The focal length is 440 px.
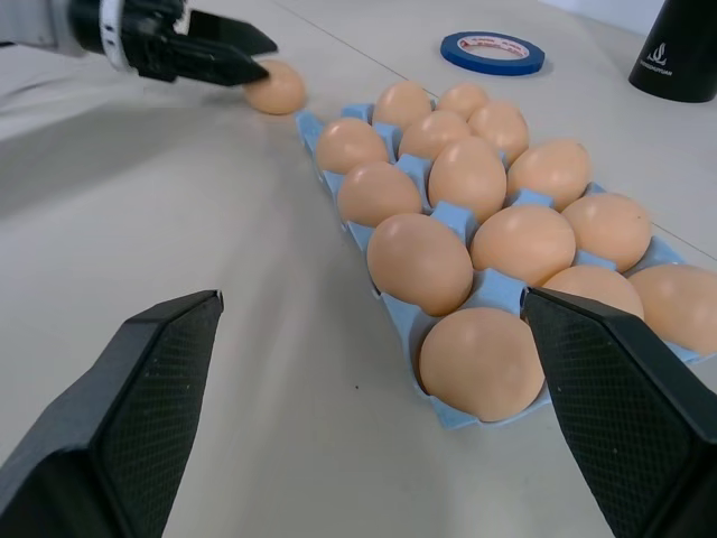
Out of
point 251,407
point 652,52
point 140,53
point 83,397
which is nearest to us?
point 83,397

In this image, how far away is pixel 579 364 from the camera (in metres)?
0.08

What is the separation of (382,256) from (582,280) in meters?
0.08

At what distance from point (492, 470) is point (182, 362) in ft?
0.42

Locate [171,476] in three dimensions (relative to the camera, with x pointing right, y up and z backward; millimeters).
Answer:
(-30, -35, -73)

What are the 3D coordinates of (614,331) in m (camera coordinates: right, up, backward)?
(0.043, -0.010, -0.072)

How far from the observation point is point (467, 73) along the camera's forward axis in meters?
0.47

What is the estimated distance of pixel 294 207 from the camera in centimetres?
27.7

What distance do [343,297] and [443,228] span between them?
61 mm

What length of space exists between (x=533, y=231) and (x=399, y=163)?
0.09 m

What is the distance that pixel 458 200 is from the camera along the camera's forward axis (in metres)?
0.23

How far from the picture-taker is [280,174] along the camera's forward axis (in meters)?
0.30

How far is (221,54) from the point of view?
0.31m

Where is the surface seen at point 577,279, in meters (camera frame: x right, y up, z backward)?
(0.092, -0.004, -0.180)

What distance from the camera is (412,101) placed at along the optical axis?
0.30 m

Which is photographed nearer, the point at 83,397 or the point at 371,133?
the point at 83,397

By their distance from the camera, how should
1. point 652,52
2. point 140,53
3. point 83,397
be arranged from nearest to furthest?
point 83,397 → point 140,53 → point 652,52

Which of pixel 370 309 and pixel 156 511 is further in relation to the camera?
pixel 370 309

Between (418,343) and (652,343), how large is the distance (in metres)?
0.11

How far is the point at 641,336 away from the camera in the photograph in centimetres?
7.1

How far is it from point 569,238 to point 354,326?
0.344 ft

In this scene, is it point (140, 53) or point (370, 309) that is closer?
point (370, 309)

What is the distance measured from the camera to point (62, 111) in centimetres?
36.1
